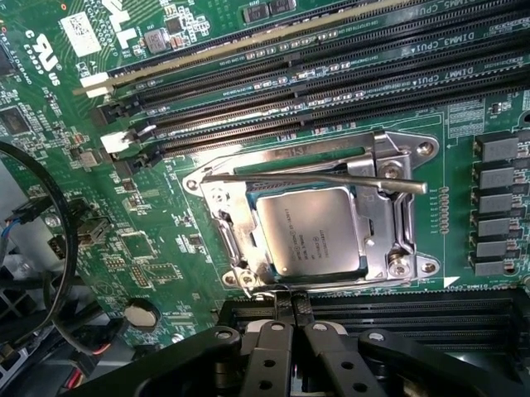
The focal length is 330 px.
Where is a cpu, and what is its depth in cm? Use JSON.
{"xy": [310, 232], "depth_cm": 13.6}
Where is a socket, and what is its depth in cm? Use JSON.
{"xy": [397, 211], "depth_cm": 12.7}
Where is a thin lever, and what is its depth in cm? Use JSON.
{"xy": [314, 178], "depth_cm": 12.6}
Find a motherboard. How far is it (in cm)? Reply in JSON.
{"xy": [74, 107], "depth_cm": 13.7}
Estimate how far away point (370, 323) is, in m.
0.16
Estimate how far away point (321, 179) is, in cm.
12.5
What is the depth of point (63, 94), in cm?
13.5
